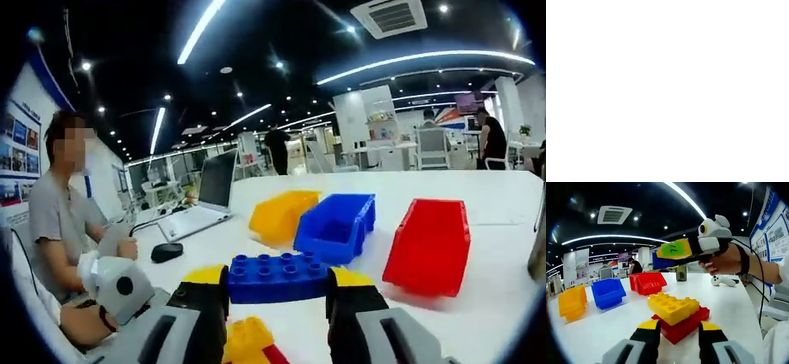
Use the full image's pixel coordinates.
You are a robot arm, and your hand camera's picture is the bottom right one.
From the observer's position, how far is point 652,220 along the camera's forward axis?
294.5 centimetres

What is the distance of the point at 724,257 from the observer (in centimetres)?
17.3

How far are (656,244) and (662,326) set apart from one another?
20.572ft

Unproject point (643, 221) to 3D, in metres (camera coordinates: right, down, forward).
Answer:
(-1.006, -2.099, 2.952)

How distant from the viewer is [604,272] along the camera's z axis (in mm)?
1941

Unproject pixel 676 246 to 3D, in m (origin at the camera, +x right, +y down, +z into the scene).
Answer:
(0.012, -0.038, 0.116)

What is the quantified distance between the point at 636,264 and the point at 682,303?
2390mm

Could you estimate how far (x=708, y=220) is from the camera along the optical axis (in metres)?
0.15

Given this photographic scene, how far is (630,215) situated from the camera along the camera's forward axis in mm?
2304

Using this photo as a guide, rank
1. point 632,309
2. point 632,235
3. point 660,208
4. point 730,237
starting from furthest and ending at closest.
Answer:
point 632,235, point 660,208, point 632,309, point 730,237

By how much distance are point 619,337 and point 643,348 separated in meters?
0.10

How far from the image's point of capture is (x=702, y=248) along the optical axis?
0.395 ft

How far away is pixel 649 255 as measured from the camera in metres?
6.03

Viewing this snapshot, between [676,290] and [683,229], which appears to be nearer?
[676,290]

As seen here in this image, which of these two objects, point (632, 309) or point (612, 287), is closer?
point (632, 309)

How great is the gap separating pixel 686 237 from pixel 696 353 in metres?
5.57

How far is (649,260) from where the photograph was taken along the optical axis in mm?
6032

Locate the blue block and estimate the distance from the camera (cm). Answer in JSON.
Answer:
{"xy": [662, 262], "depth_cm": 13.4}
